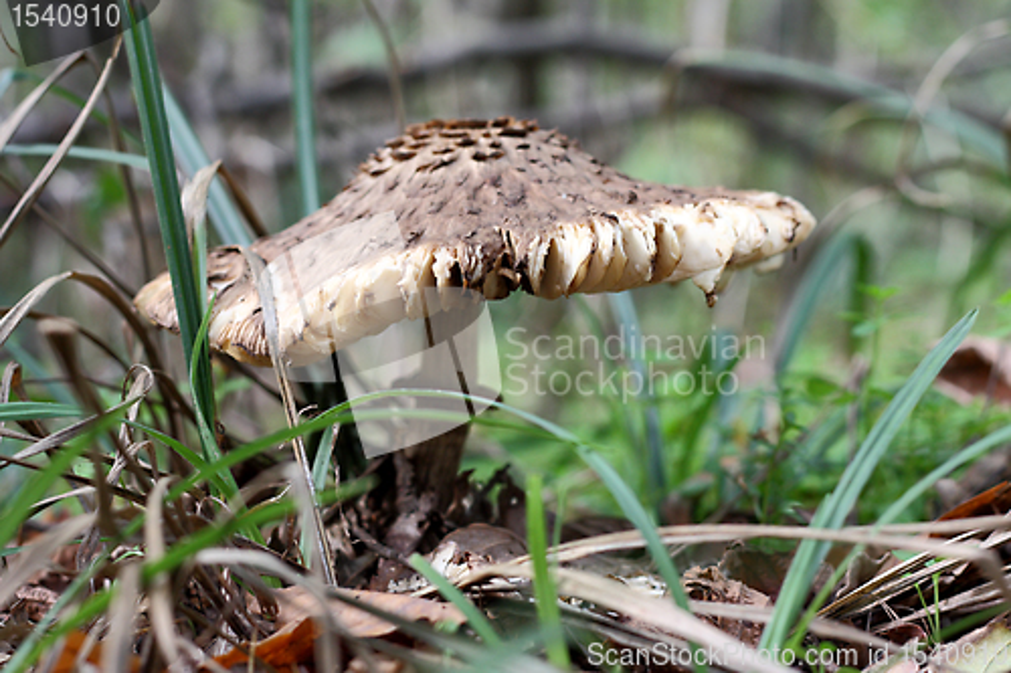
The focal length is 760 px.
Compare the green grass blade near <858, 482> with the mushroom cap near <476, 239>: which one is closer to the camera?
green grass blade
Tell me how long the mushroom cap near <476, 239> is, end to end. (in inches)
5.5
